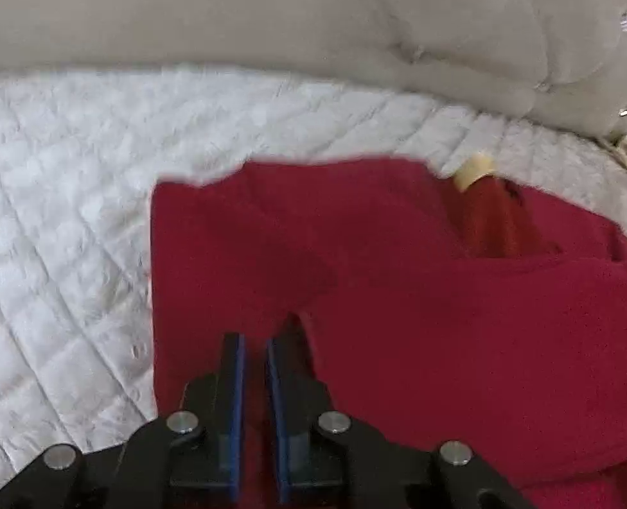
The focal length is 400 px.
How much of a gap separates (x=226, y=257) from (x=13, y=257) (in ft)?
0.416

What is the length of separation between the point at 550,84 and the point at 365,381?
37.7 centimetres

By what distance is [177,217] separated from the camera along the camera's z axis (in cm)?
15.2

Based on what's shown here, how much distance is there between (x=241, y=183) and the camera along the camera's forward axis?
18.7 cm

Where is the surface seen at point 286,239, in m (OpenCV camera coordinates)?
(-0.011, -0.006, 0.163)

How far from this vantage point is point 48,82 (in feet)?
0.900

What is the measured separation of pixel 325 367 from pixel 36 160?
0.735 feet

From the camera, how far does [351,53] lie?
307mm

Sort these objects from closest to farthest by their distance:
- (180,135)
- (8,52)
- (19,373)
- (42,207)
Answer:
(19,373)
(42,207)
(180,135)
(8,52)

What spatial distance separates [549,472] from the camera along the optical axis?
12.9 centimetres

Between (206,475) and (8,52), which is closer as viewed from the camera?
(206,475)

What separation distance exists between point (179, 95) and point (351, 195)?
0.167 metres

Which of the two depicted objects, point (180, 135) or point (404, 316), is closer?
point (404, 316)

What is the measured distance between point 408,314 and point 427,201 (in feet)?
0.281

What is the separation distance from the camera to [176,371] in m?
0.133

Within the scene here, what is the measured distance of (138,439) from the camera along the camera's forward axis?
6.5 centimetres

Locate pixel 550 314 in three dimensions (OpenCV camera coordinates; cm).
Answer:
(11.9, 3.0, 17.0)

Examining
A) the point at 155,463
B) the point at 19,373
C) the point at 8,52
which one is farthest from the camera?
the point at 8,52

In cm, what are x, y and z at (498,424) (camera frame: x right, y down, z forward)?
(7.7, 6.8, 13.6)

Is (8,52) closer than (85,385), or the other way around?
(85,385)

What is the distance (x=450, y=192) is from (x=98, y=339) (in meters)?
0.210

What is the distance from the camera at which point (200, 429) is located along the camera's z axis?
0.070m

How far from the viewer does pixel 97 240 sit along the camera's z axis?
7.20 inches
